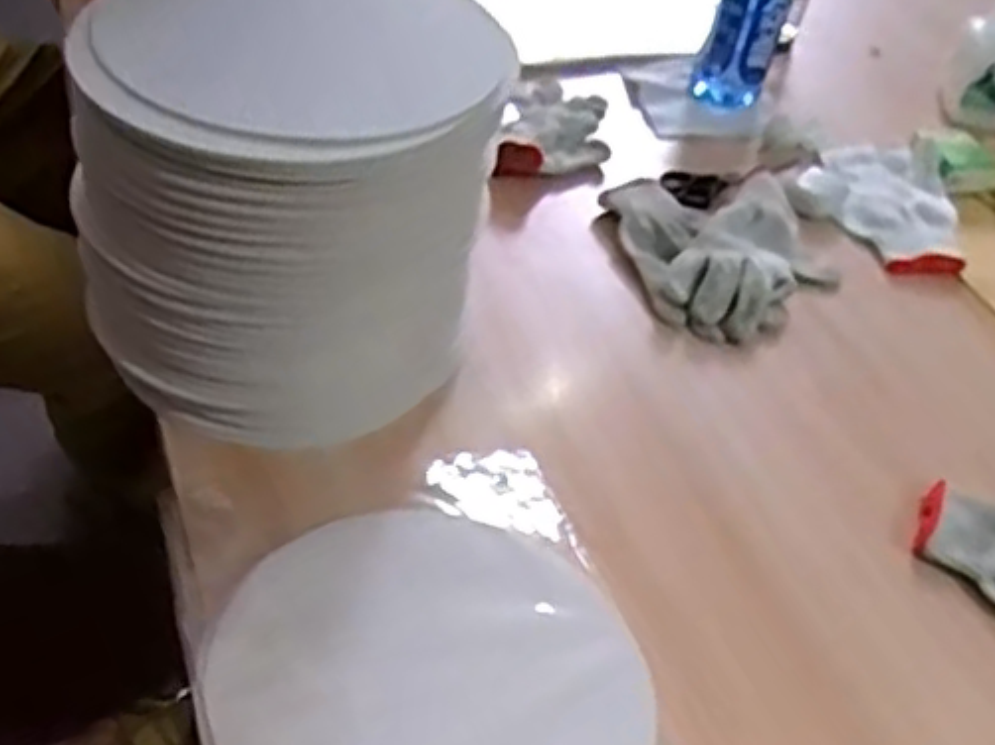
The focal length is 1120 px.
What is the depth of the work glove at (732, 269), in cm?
91.7
